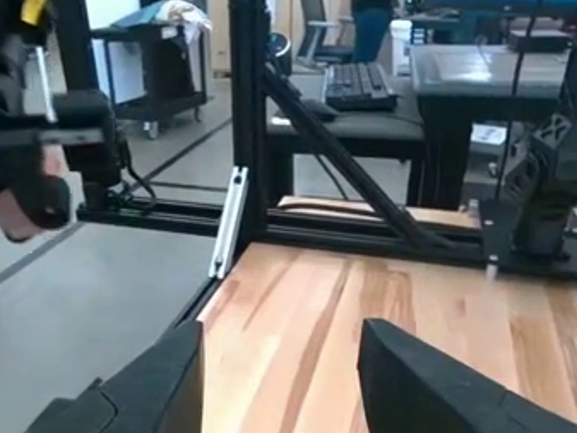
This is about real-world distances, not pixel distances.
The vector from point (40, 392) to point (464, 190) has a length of 1376 millimeters.
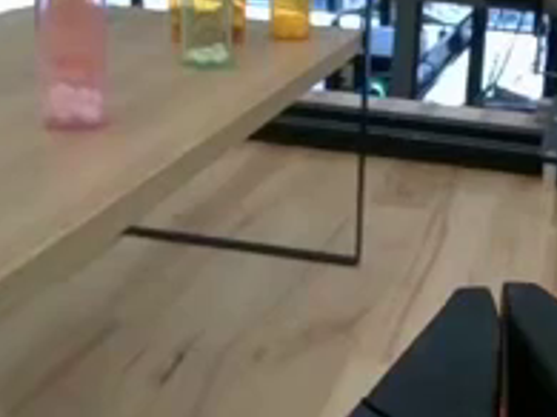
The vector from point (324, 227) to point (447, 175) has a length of 148 millimeters.
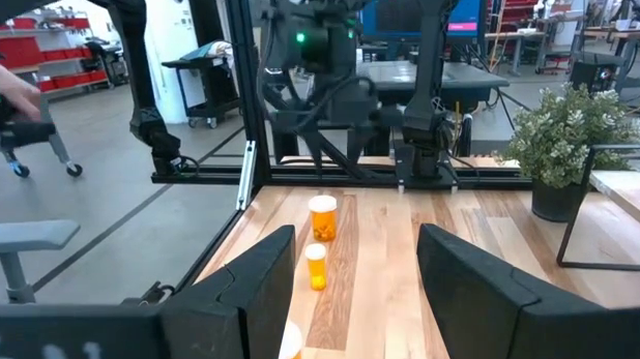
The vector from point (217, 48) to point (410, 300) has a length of 3786 millimeters.
